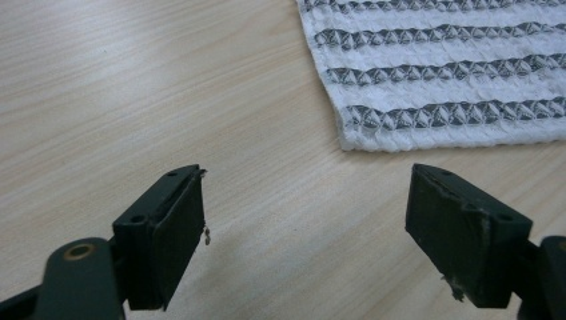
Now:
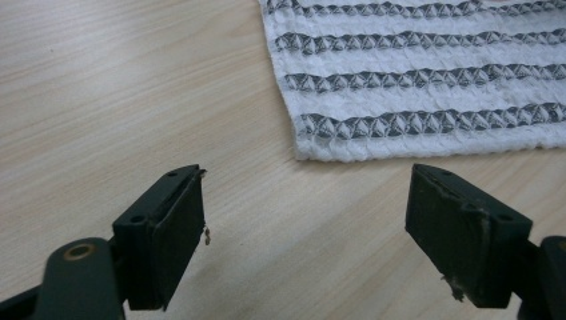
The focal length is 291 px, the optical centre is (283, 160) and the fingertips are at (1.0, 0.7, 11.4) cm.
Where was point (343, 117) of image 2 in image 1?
[386, 109]
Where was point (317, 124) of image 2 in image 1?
[362, 115]
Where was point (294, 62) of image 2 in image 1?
[334, 56]
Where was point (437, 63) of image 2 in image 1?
[476, 55]
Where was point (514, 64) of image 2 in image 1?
[558, 54]
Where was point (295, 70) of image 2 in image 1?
[336, 64]
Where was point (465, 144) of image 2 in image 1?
[510, 134]
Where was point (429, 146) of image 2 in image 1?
[473, 136]
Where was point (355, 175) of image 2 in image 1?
[400, 164]
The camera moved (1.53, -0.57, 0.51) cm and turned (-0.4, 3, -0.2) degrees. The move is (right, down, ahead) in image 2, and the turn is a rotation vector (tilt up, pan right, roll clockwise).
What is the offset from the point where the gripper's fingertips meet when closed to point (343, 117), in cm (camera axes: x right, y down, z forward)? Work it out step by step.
In image 1: (386, 109)
Lens distortion: small
Corrected for the turn = (386, 109) rotated by (0.4, -3, 0.2) degrees = (369, 108)
Parallax in x = 369 - 343 = 26 px
Pixels from centre = 369 - 283 = 86 px
Depth = (focal length · move right - pixels from centre · move ahead) / parallax = (291 · 1.53 - 86 · 0.51) / 26 = (445.23 - 43.86) / 26 = 401.37 / 26 = 15.4 cm
Right of the camera = (x - centre x) · depth / focal length = (343 - 283) · 15.4 / 291 = 3.2 cm
Down from the camera = (y - centre y) · depth / focal length = (117 - 160) · 15.4 / 291 = -2.3 cm
Offset = (right, down, depth) - fingertips = (3.2, -2.3, 15.4) - (1.0, 0.7, 11.4) = (2.2, -3.0, 4.0) cm
Between the fingers? no
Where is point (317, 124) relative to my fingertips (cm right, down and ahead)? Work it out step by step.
In image 1: (362, 115)
Lens distortion: small
Corrected for the turn = (362, 115) rotated by (0.4, -3, 0.2) degrees = (346, 114)
Parallax in x = 346 - 317 = 29 px
Pixels from centre = 346 - 283 = 63 px
Depth = (focal length · move right - pixels from centre · move ahead) / parallax = (291 · 1.53 - 63 · 0.51) / 29 = (445.23 - 32.13) / 29 = 413.1 / 29 = 14.2 cm
Right of the camera = (x - centre x) · depth / focal length = (317 - 283) · 14.2 / 291 = 1.7 cm
Down from the camera = (y - centre y) · depth / focal length = (124 - 160) · 14.2 / 291 = -1.8 cm
Offset = (right, down, depth) - fingertips = (1.7, -1.8, 14.2) - (1.0, 0.7, 11.4) = (0.7, -2.5, 2.8) cm
Between the fingers? no
